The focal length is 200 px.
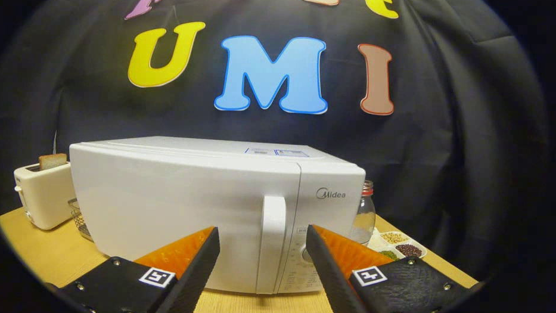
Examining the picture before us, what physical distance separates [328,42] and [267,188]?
604mm

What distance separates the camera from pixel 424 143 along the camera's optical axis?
563mm

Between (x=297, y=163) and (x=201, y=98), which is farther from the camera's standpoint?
(x=201, y=98)

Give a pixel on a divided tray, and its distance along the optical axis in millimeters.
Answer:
[397,245], 353 millimeters

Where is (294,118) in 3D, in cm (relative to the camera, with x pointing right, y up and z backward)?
(4.9, 12.4, -55.3)

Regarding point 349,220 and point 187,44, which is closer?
point 349,220

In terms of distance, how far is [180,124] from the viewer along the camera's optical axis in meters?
0.55

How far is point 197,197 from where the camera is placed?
17.6cm

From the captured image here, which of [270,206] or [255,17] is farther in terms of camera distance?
[255,17]

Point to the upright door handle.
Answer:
(272,242)

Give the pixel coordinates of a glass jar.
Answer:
(364,213)

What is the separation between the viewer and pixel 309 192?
0.602 feet

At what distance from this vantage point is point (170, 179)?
171 mm

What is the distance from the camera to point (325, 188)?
0.604ft

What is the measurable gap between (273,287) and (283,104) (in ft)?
1.66

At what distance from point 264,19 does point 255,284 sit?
2.642ft

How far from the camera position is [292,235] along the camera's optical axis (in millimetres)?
193

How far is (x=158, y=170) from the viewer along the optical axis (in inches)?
6.62

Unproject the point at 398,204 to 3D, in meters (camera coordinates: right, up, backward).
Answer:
(0.446, -0.202, -0.603)

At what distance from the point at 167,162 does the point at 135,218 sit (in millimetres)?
101

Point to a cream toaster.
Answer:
(43,195)

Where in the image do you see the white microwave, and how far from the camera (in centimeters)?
(189, 204), 17.7 centimeters
